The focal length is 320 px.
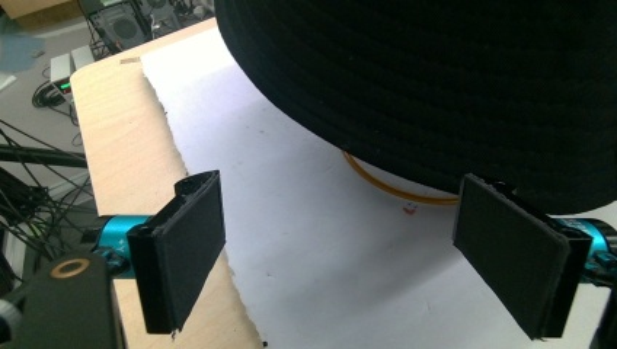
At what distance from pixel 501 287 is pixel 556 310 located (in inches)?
0.59

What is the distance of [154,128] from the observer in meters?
0.345

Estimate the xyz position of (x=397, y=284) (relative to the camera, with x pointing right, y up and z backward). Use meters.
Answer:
(0.059, -0.072, -0.208)

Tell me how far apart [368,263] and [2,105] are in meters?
2.076

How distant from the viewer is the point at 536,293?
0.070 metres

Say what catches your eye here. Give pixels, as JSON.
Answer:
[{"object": "orange ring", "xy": [392, 189]}]

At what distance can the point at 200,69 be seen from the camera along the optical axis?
383 mm

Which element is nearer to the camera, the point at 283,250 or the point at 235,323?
the point at 235,323

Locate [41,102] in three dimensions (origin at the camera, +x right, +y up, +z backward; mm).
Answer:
(-1249, 338, -1464)

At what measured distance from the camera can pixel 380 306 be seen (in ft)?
0.660

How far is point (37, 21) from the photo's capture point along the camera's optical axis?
74.83 inches

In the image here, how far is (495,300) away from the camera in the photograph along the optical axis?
7.72 inches

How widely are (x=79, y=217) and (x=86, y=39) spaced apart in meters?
1.326

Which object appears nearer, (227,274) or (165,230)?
(165,230)

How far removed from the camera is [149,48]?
1.462ft

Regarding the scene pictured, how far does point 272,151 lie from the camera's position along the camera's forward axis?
29.0cm

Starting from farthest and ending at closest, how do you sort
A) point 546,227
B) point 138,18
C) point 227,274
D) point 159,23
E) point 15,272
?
1. point 159,23
2. point 138,18
3. point 15,272
4. point 227,274
5. point 546,227

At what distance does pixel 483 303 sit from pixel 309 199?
13.8 cm
